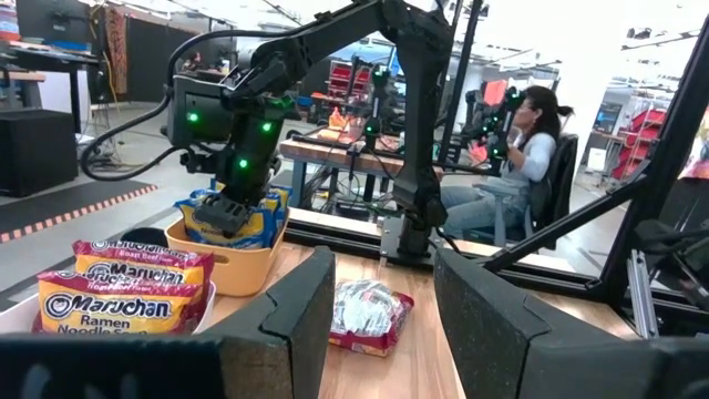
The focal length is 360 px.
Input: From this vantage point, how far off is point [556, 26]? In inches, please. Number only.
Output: 173.8
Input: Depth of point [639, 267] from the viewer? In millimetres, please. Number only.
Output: 598
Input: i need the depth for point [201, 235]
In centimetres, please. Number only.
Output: 50.1
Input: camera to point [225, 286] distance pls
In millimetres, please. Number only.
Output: 483
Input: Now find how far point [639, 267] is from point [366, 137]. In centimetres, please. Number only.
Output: 142.3
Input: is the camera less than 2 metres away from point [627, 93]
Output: No
